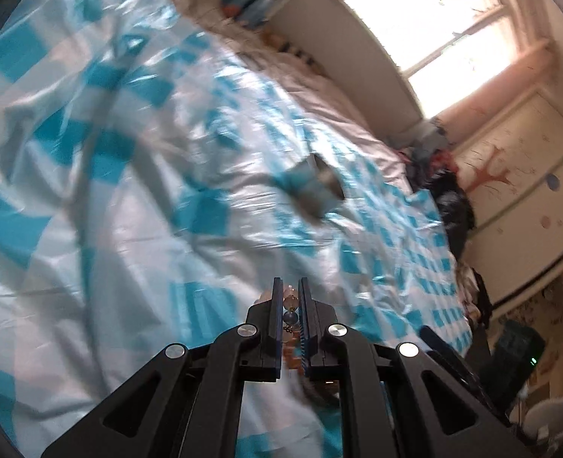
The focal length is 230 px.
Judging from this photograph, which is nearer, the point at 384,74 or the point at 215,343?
the point at 215,343

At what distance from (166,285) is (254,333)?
91 millimetres

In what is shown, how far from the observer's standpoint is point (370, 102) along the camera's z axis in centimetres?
112.2

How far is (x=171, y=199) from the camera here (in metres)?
0.181

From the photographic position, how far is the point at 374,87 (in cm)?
104.5

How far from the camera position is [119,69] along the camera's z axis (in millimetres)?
176

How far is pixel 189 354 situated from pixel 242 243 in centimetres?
14.7

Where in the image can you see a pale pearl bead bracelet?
[291,301]

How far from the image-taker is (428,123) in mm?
1160

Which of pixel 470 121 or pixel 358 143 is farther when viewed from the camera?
pixel 470 121

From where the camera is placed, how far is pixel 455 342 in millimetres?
528

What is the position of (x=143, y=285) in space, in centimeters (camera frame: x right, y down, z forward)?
(-8.6, 3.5, 12.5)

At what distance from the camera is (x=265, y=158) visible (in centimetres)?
31.3

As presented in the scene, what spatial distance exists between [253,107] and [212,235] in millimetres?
308

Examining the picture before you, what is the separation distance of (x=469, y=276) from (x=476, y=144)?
1.195m

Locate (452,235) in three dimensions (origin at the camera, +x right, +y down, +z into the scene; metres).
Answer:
(0.792, 0.030, 0.870)

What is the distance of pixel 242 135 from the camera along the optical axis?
0.288 m

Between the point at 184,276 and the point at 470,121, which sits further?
the point at 470,121
